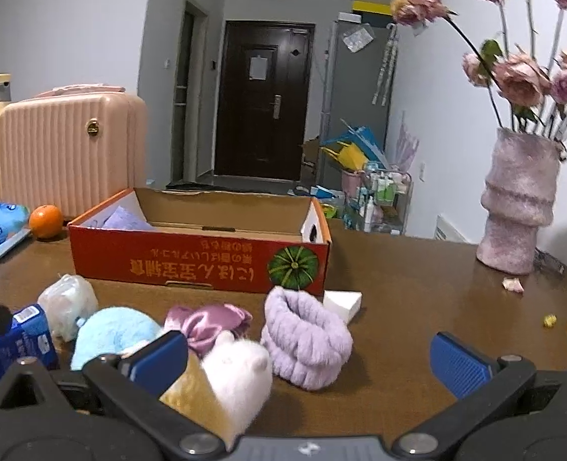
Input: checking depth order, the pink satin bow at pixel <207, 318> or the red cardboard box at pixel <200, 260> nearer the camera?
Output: pink satin bow
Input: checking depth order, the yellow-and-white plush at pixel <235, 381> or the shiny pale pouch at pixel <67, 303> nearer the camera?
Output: yellow-and-white plush
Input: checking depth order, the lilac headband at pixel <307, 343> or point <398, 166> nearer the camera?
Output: lilac headband at pixel <307, 343>
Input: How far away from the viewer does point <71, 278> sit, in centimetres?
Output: 29.7
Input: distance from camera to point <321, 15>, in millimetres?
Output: 4130
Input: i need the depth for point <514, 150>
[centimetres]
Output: 49.3
